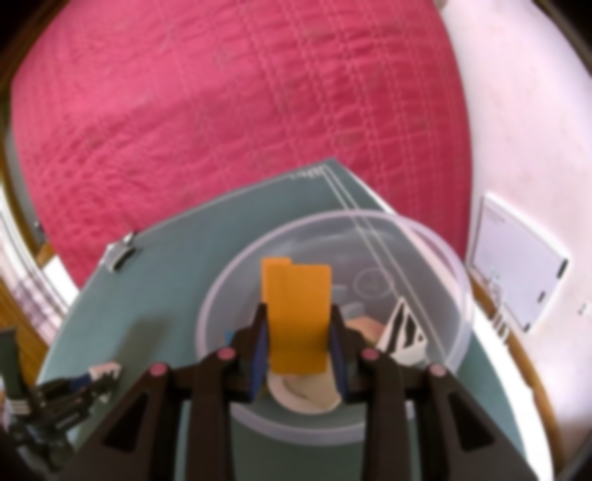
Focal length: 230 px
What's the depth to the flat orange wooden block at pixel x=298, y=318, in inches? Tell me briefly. I'd estimate 4.0 inches.
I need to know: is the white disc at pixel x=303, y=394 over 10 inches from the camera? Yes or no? No.
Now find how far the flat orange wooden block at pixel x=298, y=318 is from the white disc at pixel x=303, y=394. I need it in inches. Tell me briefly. About 2.3 inches apart.
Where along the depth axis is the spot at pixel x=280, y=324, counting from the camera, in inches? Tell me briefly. 4.1 inches, roughly.
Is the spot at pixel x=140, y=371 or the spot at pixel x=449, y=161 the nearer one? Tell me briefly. The nearer one is the spot at pixel x=140, y=371.
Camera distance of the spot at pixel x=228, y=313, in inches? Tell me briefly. Approximately 8.1 inches.
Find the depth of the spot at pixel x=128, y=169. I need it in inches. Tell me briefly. 19.7 inches from the camera.
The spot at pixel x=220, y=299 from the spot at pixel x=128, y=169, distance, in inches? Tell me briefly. That's roughly 22.9 inches.
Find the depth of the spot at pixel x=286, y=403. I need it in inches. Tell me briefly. Looks like 4.7 inches.
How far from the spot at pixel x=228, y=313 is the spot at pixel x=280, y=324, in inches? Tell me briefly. I'd say 4.8 inches.
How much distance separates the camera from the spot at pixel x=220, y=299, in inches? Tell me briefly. About 8.2 inches from the camera.
